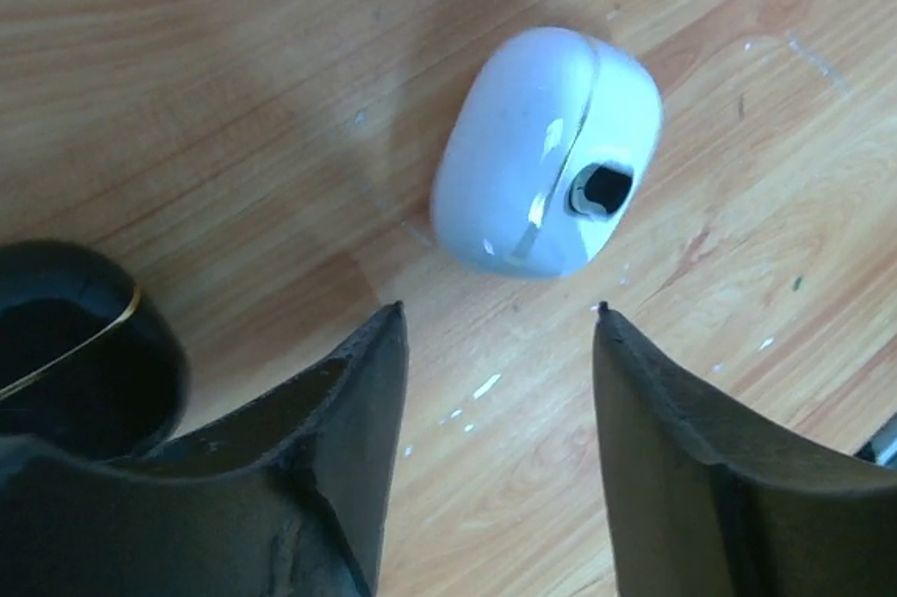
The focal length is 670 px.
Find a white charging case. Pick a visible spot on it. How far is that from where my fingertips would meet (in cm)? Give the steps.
Where the fingertips would meet: at (500, 321), depth ≈ 14.9 cm
White charging case: at (560, 120), depth ≈ 12.2 cm
Ahead = object depth - fingertip depth = 12.2 - 14.9 = -2.7 cm
Right of the fingertips ≈ 1.1 cm
Down from the fingertips ≈ -4.0 cm
Total distance = √(ahead² + right² + down²) = √((-2.7)² + 1.1² + (-4.0)²) = 4.9 cm
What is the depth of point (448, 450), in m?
0.183
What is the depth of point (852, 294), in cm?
27.5
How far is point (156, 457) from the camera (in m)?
0.071
